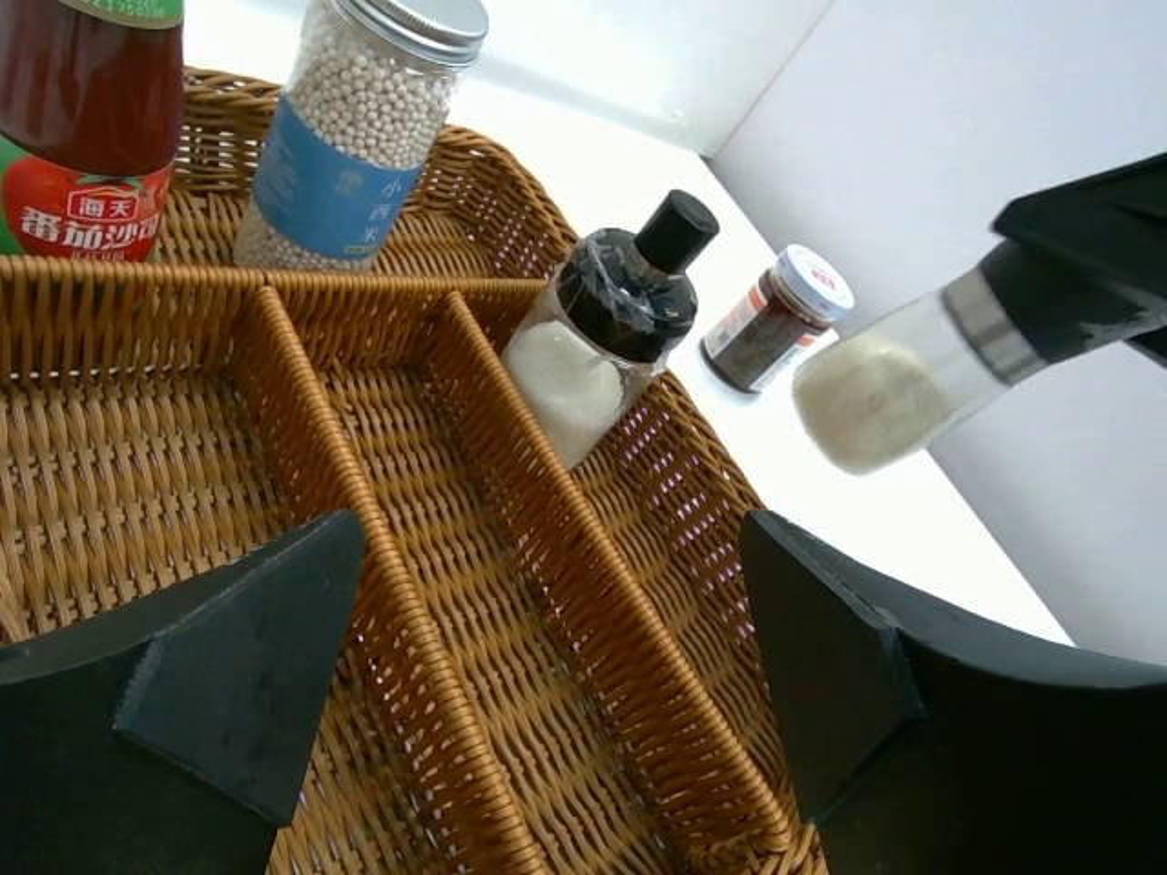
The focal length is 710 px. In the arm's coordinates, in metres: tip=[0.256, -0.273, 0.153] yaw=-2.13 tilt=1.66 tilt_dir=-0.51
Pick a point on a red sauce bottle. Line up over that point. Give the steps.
Red sauce bottle: pixel (92, 68)
Spot straight below the gripper: (346, 744)
Error right in the picture ≈ -0.135 m
Error up in the picture ≈ 0.110 m
Picture right, in the arm's axes = (cos(yaw), sin(yaw)) = (cos(-2.13), sin(-2.13)) = (-0.531, -0.848)
Picture up, in the arm's axes = (-sin(yaw), cos(yaw)) = (0.848, -0.531)
Move = error right · picture right + error up · picture up = -0.135 · (-0.531, -0.848) + 0.110 · (0.848, -0.531) = (0.165, 0.056) m
New position = tip + move = (0.256, -0.273) + (0.165, 0.056) = (0.421, -0.217) m
Distance to move = √(0.165² + 0.056²) = 0.174 m
Already lined up (within 0.02 m)? 0.174 ≥ 0.02, so no
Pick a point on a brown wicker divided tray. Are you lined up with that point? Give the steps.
Brown wicker divided tray: pixel (549, 706)
Spot straight below the gripper: (346, 744)
Error right in the picture ≈ 0.074 m
Error up in the picture ≈ 0.031 m
Picture right, in the arm's axes = (cos(yaw), sin(yaw)) = (cos(-2.13), sin(-2.13)) = (-0.531, -0.848)
Picture up, in the arm's axes = (-sin(yaw), cos(yaw)) = (0.848, -0.531)
Move = error right · picture right + error up · picture up = 0.074 · (-0.531, -0.848) + 0.031 · (0.848, -0.531) = (-0.013, -0.079) m
New position = tip + move = (0.256, -0.273) + (-0.013, -0.079) = (0.243, -0.352) m
Distance to move = √((-0.013)² + (-0.079)²) = 0.080 m
Lined up (within 0.02 m)? 0.080 ≥ 0.02, so no
